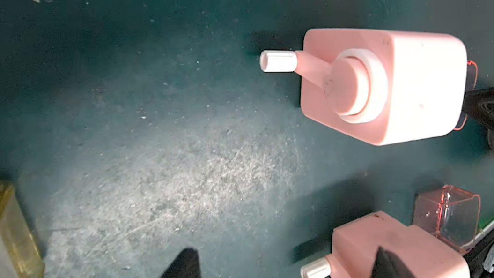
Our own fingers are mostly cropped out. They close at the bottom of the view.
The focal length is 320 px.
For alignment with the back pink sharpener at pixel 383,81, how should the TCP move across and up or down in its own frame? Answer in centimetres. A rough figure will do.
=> Move the gripper 5 cm to the right and 3 cm up.
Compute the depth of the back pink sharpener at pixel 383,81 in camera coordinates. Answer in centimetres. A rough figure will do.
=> I'd estimate 15 cm.
